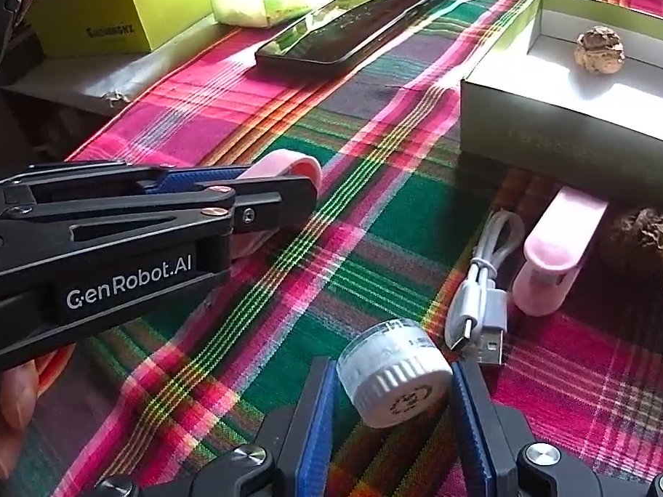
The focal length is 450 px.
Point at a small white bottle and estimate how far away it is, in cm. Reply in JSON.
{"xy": [395, 383], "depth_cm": 10.5}
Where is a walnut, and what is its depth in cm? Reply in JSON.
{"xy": [600, 51], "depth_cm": 20.9}
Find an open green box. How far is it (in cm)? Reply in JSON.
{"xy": [648, 149], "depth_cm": 14.0}
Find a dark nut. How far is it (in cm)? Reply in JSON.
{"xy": [640, 240], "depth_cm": 12.9}
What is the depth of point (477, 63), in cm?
17.1
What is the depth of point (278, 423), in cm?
9.0
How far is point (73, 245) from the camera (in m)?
0.07
